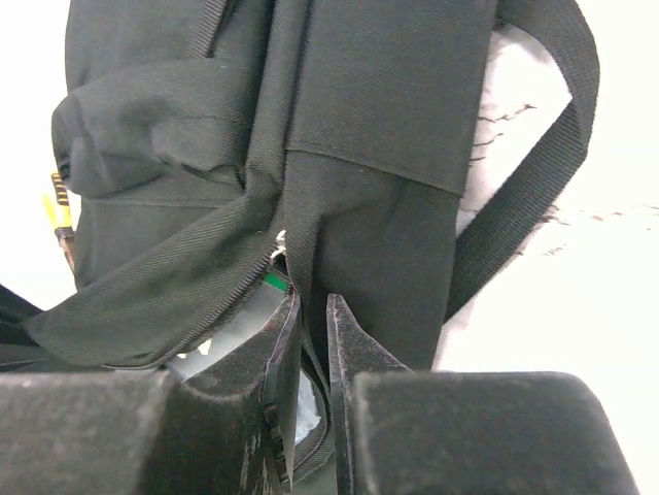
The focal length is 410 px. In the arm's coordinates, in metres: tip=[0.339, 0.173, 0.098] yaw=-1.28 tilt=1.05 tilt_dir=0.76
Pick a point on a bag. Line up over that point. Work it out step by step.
Bag: pixel (243, 141)
Going straight down, the gripper lands at: (320, 303)
Error right in the picture ~ -0.037 m
Error up in the picture ~ 0.066 m
Picture right, in the arm's axes = (cos(yaw), sin(yaw)) = (cos(-1.28), sin(-1.28)) = (0.287, -0.958)
Picture up, in the arm's axes = (-sin(yaw), cos(yaw)) = (0.958, 0.287)
Move = error right * picture right + error up * picture up = -0.037 * (0.287, -0.958) + 0.066 * (0.958, 0.287) = (0.053, 0.054) m
Target = tip + move = (0.339, 0.173) + (0.053, 0.054) = (0.392, 0.227) m
Length of the move = sqrt(0.053**2 + 0.054**2) = 0.076 m
Lined up before the move (within 0.02 m)? 0.076 >= 0.02, so no
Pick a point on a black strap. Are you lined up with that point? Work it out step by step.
Black strap: pixel (490, 239)
Going straight down, the gripper lands at: (320, 303)
Error right in the picture ~ 0.038 m
Error up in the picture ~ 0.024 m
Picture right, in the arm's axes = (cos(yaw), sin(yaw)) = (cos(-1.28), sin(-1.28)) = (0.287, -0.958)
Picture up, in the arm's axes = (-sin(yaw), cos(yaw)) = (0.958, 0.287)
Move = error right * picture right + error up * picture up = 0.038 * (0.287, -0.958) + 0.024 * (0.958, 0.287) = (0.034, -0.030) m
Target = tip + move = (0.339, 0.173) + (0.034, -0.030) = (0.373, 0.143) m
Length of the move = sqrt(0.034**2 + (-0.030)**2) = 0.045 m
Lined up (within 0.02 m)? 0.045 >= 0.02, so no
